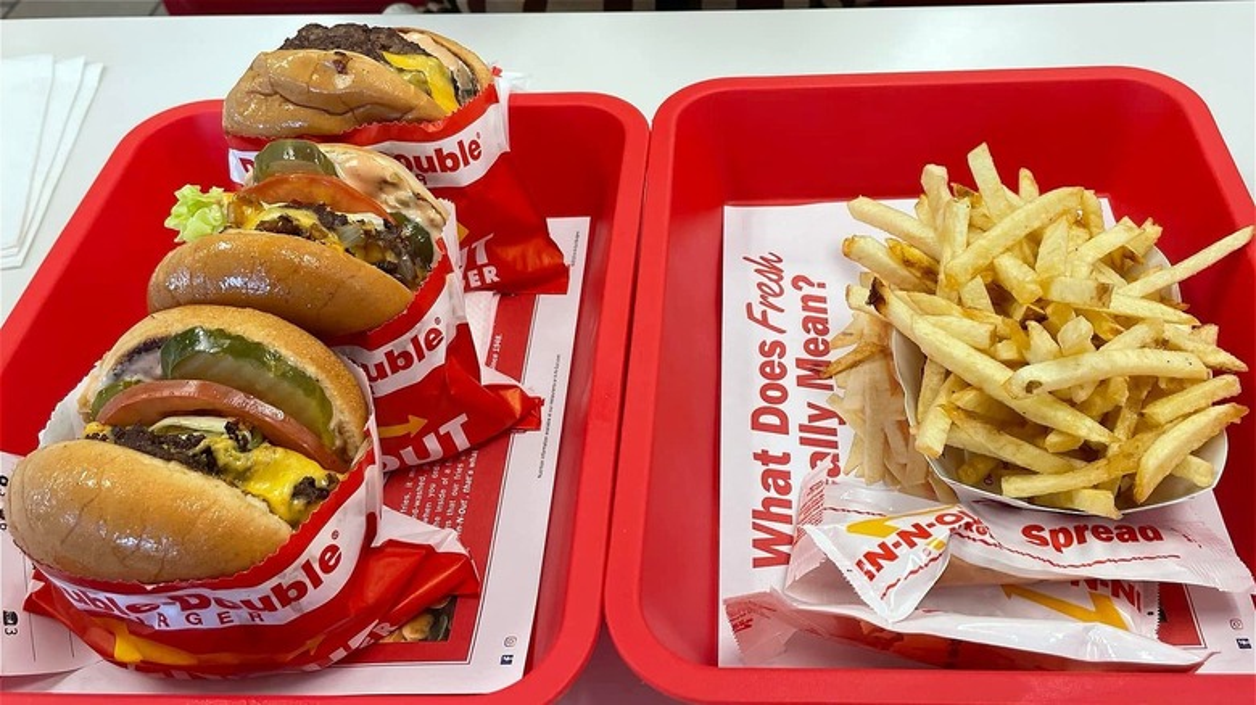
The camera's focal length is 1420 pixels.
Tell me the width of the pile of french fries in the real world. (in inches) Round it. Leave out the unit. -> 5
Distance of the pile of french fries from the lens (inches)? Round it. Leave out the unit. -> 16
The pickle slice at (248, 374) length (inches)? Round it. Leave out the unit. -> 2
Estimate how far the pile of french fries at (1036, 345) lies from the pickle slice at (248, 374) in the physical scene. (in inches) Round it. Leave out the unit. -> 9
